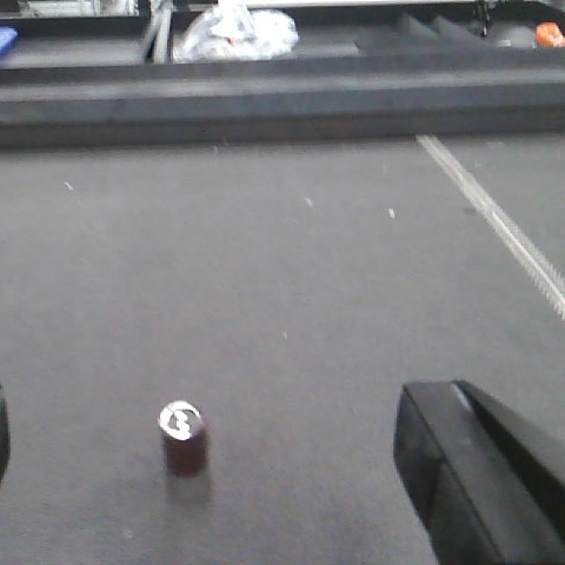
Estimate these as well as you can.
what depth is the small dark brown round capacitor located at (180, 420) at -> 38.2cm
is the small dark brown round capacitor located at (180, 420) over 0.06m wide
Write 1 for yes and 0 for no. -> 0
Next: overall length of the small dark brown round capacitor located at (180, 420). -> 4.9cm
